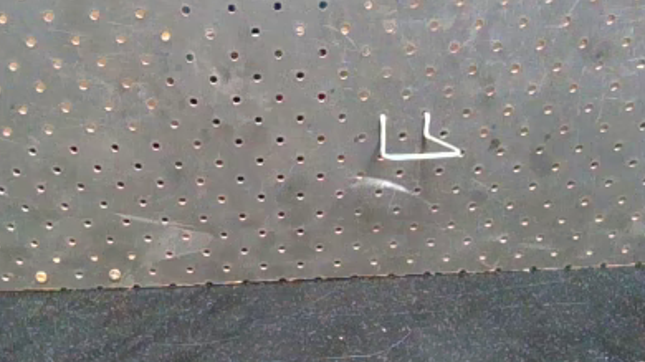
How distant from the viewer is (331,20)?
1.041 feet

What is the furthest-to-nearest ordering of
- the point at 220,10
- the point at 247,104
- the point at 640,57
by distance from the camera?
the point at 640,57, the point at 247,104, the point at 220,10

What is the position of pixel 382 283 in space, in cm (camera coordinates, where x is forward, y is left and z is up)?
(38.0, -4.1, -7.2)

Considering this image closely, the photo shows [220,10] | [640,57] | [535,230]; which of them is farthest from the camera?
[535,230]

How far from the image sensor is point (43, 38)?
295 millimetres

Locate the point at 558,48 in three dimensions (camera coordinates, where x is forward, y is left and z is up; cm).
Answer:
(34.4, -13.7, 7.7)

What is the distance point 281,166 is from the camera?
13.59 inches

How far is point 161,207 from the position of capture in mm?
343

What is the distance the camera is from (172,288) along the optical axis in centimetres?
36.3

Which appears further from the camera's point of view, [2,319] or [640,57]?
[640,57]

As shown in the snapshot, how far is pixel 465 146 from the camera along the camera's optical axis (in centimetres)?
35.8

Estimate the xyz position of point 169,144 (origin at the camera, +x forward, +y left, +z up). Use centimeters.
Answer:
(32.9, 9.6, 2.3)

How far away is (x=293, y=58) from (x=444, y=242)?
164mm

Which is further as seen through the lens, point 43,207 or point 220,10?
point 43,207

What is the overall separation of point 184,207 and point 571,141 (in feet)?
0.829

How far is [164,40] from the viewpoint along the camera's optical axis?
306 millimetres

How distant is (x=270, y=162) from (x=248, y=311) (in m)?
0.098

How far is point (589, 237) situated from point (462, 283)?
0.311ft

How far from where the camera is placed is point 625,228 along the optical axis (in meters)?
0.399

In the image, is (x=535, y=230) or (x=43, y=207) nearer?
(x=43, y=207)

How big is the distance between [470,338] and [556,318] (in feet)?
0.204

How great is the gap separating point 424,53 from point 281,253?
0.156m

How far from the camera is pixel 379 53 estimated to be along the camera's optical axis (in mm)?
328
